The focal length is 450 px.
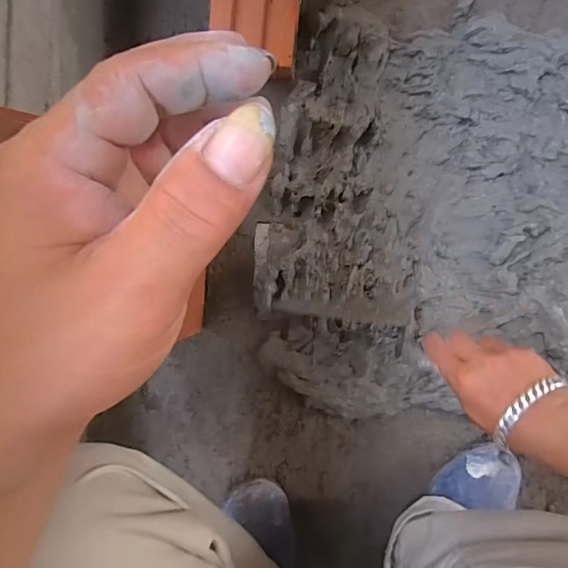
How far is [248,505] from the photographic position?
556 millimetres

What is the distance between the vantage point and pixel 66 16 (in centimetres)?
43.4

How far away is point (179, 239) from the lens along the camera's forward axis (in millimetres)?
117

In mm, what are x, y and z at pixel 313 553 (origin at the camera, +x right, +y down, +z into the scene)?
(39, 341, 605)

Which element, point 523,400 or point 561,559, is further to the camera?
point 523,400

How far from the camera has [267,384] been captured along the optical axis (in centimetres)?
56.7

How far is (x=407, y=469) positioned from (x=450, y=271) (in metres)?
0.247

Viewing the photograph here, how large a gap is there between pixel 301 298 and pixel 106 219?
0.417 m

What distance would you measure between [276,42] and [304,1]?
0.095 metres

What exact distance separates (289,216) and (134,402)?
0.953ft

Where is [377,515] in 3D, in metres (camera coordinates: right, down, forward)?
(0.116, 0.284, 0.581)

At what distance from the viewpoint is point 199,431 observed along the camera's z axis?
0.581m

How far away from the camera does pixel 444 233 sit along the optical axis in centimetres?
52.2

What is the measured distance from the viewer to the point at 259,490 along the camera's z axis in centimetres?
56.4

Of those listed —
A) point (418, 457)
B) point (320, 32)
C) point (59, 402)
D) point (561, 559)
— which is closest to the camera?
point (59, 402)

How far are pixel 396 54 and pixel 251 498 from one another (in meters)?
0.552

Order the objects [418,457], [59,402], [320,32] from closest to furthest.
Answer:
1. [59,402]
2. [320,32]
3. [418,457]

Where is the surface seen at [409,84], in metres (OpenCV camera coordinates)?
(0.145, -0.231, 0.497)

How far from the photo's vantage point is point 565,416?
15.01 inches

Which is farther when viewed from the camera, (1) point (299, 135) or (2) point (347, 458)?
(2) point (347, 458)

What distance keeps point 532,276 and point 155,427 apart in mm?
488

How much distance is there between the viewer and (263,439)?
578 mm

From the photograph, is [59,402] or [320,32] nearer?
[59,402]
